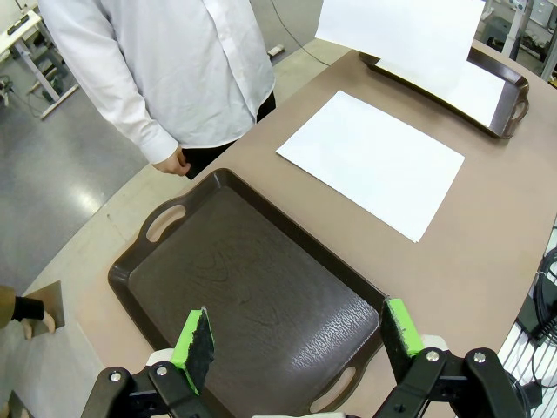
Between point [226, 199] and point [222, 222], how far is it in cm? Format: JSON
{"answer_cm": 4.2}

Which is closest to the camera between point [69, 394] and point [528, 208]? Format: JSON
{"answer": "point [528, 208]"}

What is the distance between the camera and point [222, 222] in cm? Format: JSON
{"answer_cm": 51.5}

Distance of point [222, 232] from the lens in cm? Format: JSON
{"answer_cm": 50.8}

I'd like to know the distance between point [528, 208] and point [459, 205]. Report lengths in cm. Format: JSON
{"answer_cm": 16.0}

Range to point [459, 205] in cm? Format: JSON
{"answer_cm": 48.6}

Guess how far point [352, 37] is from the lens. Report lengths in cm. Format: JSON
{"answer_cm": 51.4}

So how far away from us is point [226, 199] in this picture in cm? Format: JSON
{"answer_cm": 53.3}

